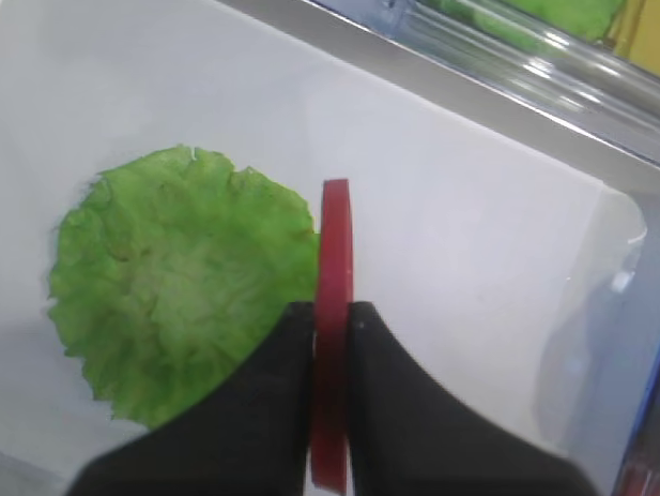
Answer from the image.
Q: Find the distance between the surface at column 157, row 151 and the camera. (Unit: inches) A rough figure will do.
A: Somewhere near 9 inches.
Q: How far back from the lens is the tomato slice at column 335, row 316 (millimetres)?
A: Depth: 110 millimetres.
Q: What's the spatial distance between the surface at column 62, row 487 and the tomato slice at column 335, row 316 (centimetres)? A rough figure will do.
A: About 19 centimetres apart.
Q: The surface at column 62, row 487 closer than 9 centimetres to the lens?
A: No.
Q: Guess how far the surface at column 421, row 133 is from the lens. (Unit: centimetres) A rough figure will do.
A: It's roughly 26 centimetres from the lens.
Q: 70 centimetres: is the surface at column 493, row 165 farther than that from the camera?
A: No.
